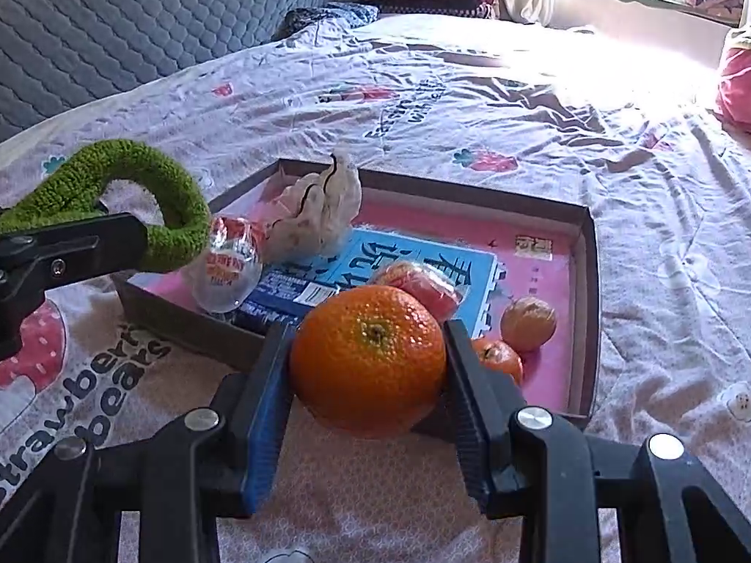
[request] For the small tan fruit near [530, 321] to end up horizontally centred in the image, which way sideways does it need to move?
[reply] Left.
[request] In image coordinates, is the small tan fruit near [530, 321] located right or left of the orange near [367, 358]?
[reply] Right.
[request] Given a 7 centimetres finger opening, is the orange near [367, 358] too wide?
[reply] No.
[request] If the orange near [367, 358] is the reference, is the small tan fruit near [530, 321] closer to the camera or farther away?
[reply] Farther.
